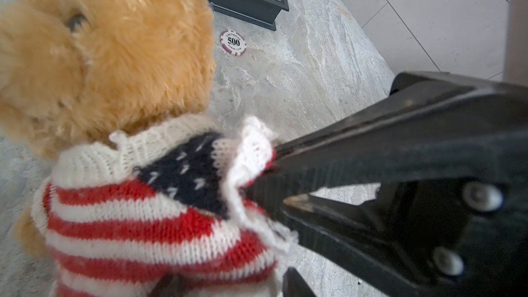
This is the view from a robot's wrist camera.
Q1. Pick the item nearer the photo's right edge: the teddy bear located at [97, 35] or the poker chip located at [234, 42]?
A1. the poker chip

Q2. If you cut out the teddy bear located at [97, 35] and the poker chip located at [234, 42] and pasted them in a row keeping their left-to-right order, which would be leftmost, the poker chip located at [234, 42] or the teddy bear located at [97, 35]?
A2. the teddy bear

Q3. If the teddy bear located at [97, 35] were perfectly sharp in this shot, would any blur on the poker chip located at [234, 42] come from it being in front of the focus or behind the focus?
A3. behind the focus

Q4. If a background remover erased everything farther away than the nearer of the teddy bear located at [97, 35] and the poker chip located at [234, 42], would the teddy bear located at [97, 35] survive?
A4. yes

